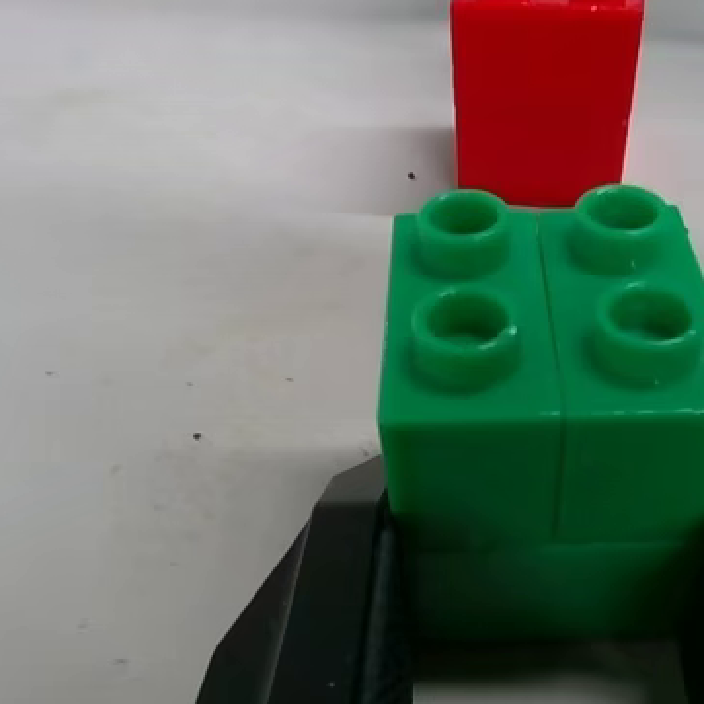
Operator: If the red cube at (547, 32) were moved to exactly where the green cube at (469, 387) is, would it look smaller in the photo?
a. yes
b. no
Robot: b
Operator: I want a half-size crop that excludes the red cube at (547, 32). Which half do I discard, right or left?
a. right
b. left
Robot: a
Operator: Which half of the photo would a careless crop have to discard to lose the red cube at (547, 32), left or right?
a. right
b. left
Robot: a
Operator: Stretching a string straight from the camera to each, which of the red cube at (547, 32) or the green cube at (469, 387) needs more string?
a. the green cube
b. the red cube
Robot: b
